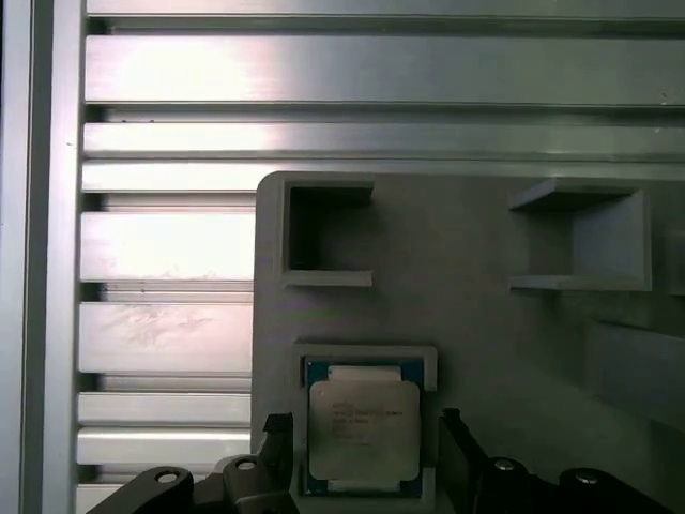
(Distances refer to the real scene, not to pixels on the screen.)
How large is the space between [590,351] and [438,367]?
6.5 centimetres

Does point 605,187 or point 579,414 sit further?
point 579,414

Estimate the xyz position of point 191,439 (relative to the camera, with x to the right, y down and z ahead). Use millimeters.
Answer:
(-65, 78, 185)

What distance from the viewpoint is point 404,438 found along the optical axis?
0.163 metres

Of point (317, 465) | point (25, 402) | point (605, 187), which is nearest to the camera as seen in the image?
point (605, 187)

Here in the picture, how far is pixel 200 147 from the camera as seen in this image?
189 mm

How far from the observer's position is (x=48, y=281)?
0.187 meters

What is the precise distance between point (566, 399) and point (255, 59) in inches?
7.90

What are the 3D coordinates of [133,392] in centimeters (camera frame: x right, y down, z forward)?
(-9.2, 5.8, 18.7)

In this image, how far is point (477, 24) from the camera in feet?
0.624

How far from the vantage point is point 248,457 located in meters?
0.113

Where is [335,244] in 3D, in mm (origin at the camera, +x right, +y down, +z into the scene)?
(-2, -7, 180)

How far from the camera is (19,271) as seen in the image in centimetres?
18.6

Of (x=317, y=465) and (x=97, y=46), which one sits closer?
(x=317, y=465)

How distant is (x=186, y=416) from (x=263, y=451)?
0.263ft

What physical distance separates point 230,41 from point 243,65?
0.042 ft

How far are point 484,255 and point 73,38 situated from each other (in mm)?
207

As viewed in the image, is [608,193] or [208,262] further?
[208,262]

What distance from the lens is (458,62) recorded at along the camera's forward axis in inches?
7.44

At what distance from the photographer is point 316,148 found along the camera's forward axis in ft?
0.620

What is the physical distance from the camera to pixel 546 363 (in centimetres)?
17.9

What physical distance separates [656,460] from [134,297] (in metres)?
0.236

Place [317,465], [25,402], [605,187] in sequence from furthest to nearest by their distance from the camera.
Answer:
1. [25,402]
2. [317,465]
3. [605,187]
